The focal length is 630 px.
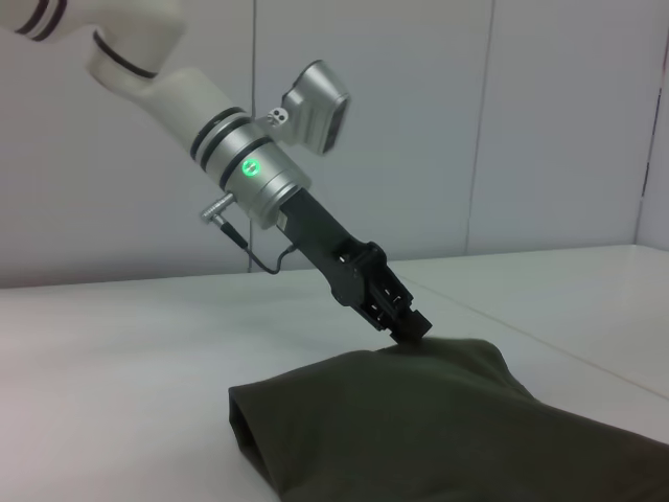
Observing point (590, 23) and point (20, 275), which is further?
point (590, 23)

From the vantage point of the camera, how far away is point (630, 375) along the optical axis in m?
0.597

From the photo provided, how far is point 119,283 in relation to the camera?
31.77 inches

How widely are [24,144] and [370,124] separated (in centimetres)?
46.9

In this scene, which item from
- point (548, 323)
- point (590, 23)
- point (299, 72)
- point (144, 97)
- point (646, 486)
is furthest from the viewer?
point (590, 23)

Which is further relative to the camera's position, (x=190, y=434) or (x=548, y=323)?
(x=548, y=323)

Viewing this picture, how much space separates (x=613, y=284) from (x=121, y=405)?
73.9 centimetres

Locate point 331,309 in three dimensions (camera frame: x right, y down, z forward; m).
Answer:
(-0.010, 0.067, 0.750)

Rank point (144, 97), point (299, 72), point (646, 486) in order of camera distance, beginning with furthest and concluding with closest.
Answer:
point (299, 72) > point (144, 97) > point (646, 486)

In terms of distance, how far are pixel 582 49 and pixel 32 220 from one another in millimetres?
904

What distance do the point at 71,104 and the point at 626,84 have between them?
0.933 metres

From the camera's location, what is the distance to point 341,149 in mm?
945

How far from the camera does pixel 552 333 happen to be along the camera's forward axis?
2.326 feet

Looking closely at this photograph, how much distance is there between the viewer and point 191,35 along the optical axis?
0.817m

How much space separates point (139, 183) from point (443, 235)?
50.1cm

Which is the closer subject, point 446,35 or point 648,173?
point 446,35

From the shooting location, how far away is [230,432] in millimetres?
452

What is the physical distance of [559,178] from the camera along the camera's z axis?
1146mm

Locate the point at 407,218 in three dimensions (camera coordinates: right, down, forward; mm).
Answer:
(108, -56, 1028)

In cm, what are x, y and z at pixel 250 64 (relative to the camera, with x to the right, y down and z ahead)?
(-12.2, -25.4, 85.7)

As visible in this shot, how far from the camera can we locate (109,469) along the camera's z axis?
401mm

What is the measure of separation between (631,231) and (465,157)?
440mm

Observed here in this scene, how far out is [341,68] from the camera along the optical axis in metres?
0.914
